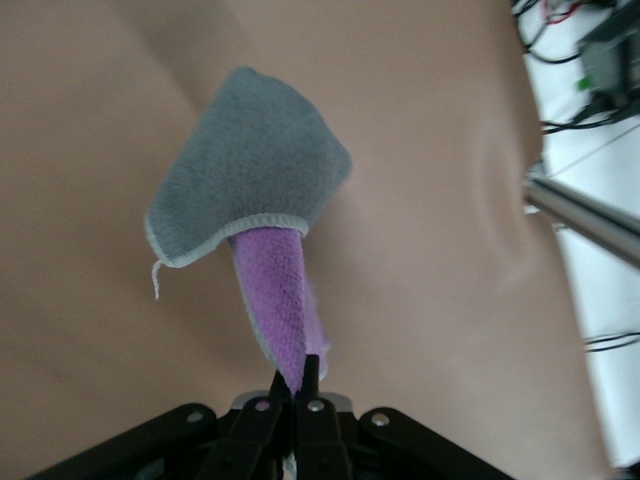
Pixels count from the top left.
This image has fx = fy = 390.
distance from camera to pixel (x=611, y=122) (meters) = 0.576
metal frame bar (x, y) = (x=585, y=217)
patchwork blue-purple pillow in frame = false
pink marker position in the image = can't see any pink marker
